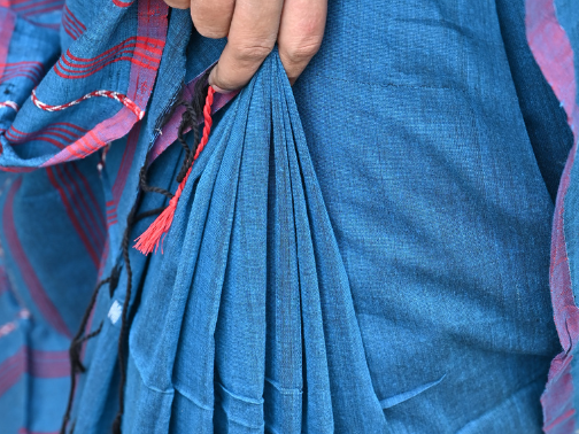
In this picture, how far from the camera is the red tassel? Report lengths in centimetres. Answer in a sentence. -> The red tassel is at a depth of 57.5 centimeters.
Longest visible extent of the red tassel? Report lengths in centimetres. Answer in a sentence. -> Along its longest axis, the red tassel measures 7.4 centimeters.
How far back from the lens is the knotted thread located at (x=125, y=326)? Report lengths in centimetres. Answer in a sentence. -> The knotted thread located at (x=125, y=326) sits 60.7 centimeters from the camera.
